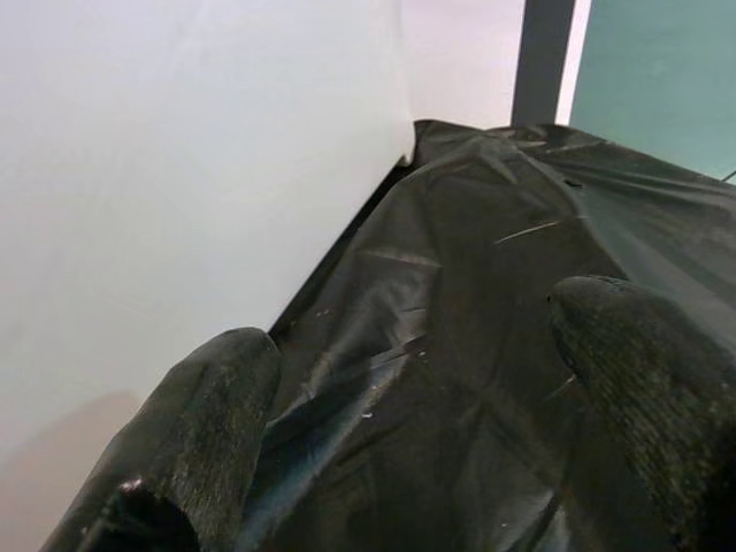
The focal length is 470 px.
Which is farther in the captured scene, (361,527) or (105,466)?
(361,527)

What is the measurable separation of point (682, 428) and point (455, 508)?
0.369 feet

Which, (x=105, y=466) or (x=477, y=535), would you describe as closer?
(x=105, y=466)

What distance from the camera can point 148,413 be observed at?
0.218 feet

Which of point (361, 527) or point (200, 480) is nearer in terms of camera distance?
point (200, 480)

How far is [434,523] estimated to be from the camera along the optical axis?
0.511ft

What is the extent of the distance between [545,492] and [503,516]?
0.054ft

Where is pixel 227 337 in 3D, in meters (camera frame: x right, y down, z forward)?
(-0.027, 0.013, 0.089)

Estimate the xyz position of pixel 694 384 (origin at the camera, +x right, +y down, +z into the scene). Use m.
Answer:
(0.045, 0.016, 0.064)

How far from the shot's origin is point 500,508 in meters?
0.155

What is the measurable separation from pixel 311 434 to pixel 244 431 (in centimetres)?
11.4

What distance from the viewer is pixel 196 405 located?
68mm

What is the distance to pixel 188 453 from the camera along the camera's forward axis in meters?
0.064

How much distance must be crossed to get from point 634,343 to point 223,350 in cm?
6.8

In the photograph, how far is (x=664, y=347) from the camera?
69 mm

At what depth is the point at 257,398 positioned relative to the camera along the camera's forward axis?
8.4 cm

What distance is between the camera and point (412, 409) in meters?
0.188

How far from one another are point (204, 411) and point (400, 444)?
12.8 cm

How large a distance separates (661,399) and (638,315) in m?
0.014

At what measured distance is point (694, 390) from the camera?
6.3cm

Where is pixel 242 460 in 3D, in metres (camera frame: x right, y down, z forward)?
(-0.021, 0.032, 0.077)
